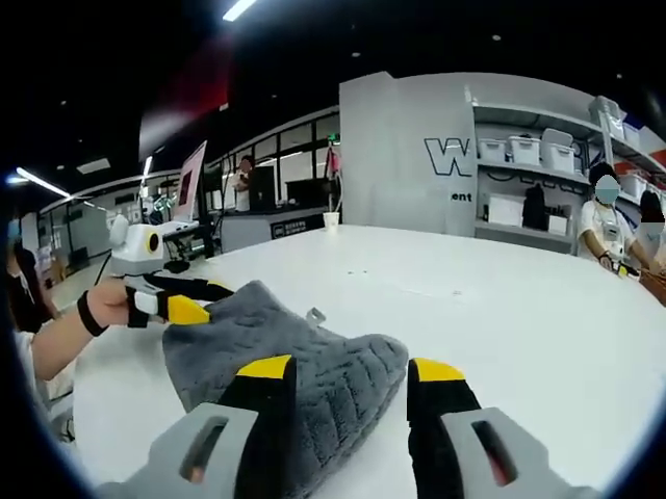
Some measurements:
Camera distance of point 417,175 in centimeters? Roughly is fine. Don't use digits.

two hundred thirty-seven centimetres

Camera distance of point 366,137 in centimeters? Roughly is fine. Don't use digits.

two hundred thirty-seven centimetres

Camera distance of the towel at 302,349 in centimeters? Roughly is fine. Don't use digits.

eighteen centimetres

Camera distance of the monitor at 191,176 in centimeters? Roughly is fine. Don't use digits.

fifty-three centimetres

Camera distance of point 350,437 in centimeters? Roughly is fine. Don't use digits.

nine centimetres

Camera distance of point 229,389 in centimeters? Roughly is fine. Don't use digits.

six centimetres

